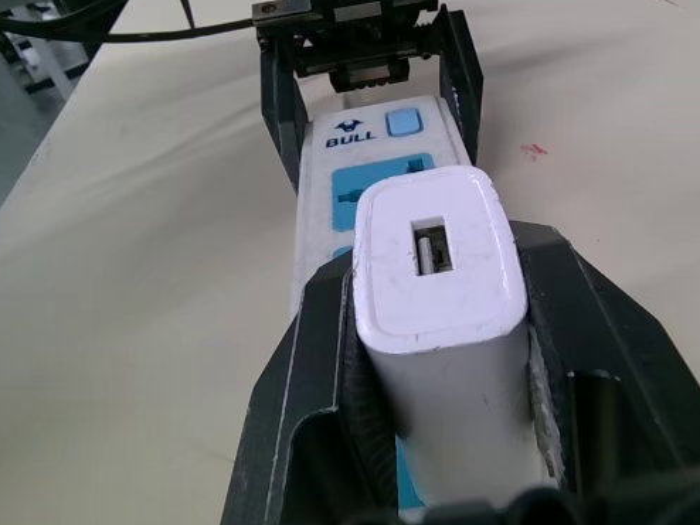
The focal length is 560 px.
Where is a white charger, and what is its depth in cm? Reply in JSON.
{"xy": [441, 297], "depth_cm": 7.1}
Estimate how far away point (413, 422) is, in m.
0.077
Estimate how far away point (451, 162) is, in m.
0.180
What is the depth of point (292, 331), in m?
0.074
